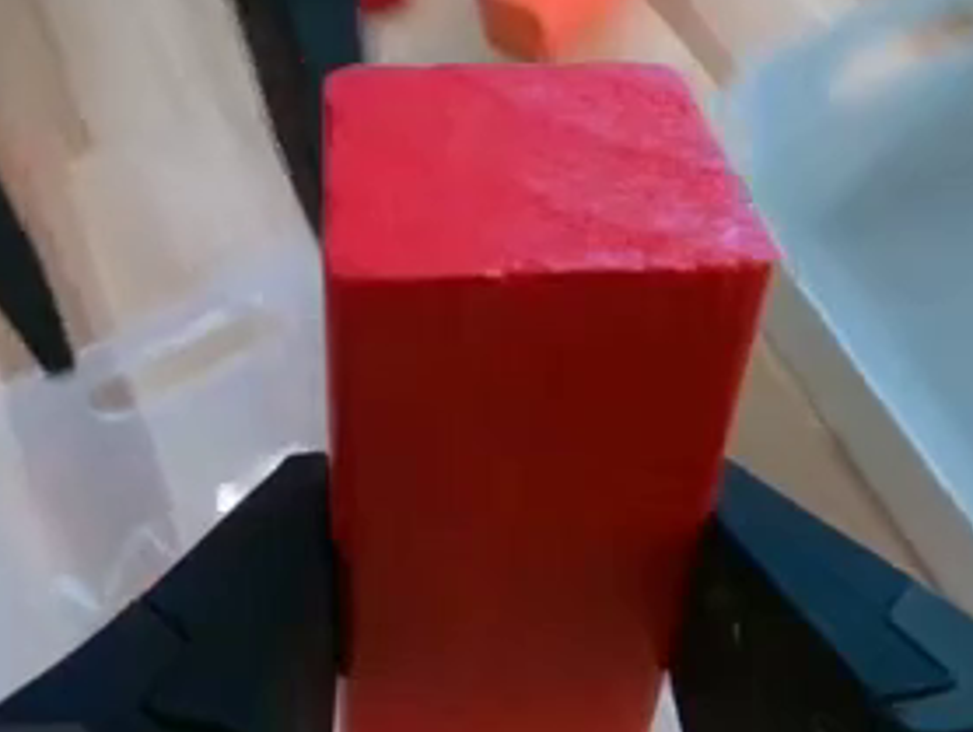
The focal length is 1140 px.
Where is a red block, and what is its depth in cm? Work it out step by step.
Position in the image: (519, 387)
Opposite edges: (332, 423), (737, 411)
Apparent size = sqrt((737 - 332)^2 + (423 - 411)^2) = 405 px
Physical size ≈ 2.9 cm
Distance from the camera = focal length * physical size / apparent size = 1140 * 2.9 / 405 = 8.2 cm
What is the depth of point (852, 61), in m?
0.320
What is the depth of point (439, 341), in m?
0.076
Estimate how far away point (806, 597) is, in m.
0.074
